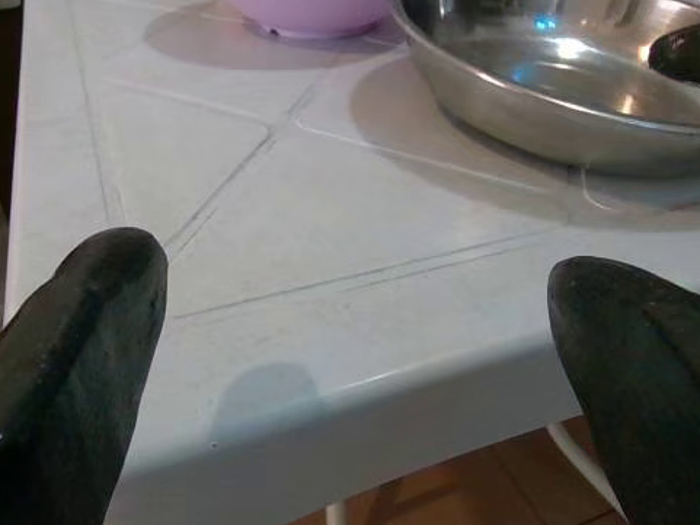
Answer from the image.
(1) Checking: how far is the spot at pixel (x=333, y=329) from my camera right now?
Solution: 0.140 meters from the camera.
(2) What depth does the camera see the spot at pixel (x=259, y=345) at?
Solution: The spot at pixel (x=259, y=345) sits about 0.135 meters away.
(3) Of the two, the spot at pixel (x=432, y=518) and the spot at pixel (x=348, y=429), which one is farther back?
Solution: The spot at pixel (x=432, y=518) lies farther out.
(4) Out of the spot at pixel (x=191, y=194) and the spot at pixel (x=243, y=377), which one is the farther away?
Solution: The more distant is the spot at pixel (x=191, y=194).
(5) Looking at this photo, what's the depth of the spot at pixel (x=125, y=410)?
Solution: Somewhere near 0.082 meters.
